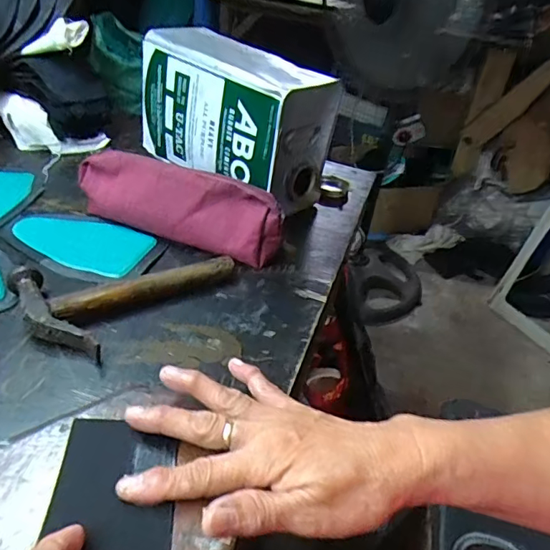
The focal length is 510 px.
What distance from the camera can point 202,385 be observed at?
0.330 metres

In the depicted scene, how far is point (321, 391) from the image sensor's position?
0.749 m

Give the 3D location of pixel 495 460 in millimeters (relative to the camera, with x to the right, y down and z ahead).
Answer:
(126, 106, 291)

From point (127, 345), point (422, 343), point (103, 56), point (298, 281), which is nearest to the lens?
point (127, 345)

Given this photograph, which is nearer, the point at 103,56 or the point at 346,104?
the point at 103,56

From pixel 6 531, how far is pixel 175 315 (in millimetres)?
210

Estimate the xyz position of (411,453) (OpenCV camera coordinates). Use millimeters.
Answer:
(76, 100, 286)

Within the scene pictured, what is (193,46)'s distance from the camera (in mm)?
587

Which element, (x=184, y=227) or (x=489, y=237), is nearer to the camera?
(x=184, y=227)

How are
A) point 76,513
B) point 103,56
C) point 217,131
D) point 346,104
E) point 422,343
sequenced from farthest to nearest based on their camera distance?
point 346,104, point 103,56, point 422,343, point 217,131, point 76,513

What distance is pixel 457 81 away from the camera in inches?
64.12

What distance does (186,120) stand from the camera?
0.607 meters

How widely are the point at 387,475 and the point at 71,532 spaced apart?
0.532 ft

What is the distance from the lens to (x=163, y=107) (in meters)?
0.629

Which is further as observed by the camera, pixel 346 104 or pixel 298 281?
pixel 346 104

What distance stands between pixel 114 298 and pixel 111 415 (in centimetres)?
12.3

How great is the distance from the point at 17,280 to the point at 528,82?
67.69 inches

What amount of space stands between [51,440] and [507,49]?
1795 millimetres

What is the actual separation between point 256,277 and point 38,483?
0.272 metres

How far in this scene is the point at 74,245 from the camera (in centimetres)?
50.7

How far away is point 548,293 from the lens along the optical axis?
1.804 meters

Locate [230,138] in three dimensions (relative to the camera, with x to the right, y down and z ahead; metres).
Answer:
(-0.050, -0.151, 0.566)

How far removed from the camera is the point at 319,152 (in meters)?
0.614
